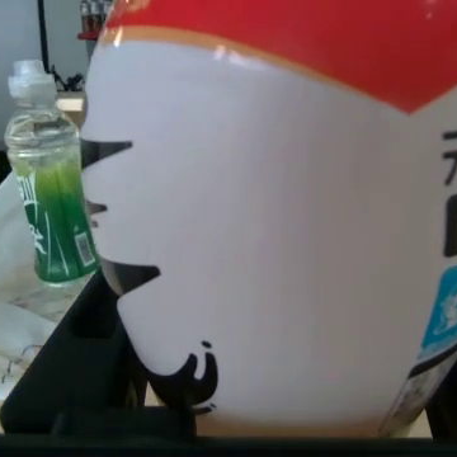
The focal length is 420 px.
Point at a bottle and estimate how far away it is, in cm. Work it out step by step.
Location: (42, 141)
Endpoints: (30, 61), (63, 284)
Size in pixels = sqrt((63 - 30)^2 + (284 - 61)^2) = 225 px
Physical size ≈ 21.5 cm
Depth = focal length * physical size / size in pixels = 420 * 21.5 / 225 = 40.1 cm
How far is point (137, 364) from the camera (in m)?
0.08
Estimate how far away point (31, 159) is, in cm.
37.8
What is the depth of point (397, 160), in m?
0.05
